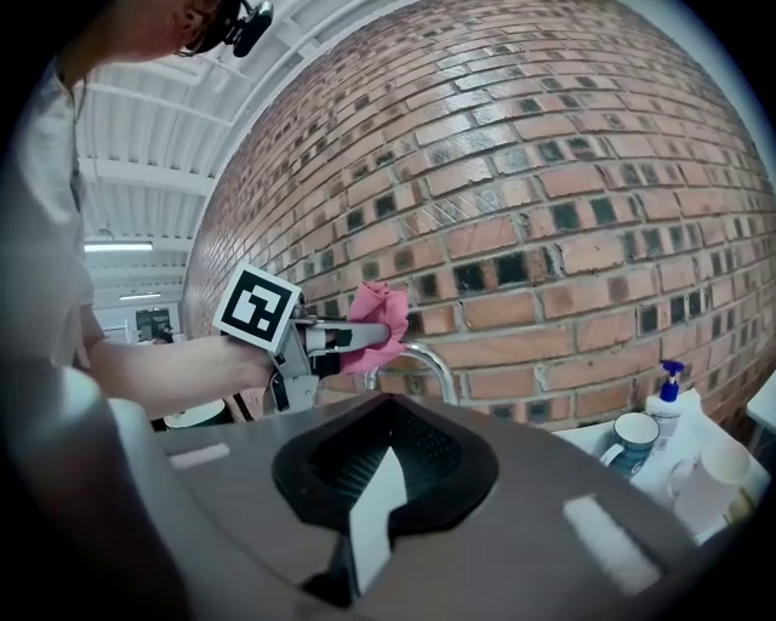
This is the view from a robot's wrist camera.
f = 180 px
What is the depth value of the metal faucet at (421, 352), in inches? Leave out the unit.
9.7
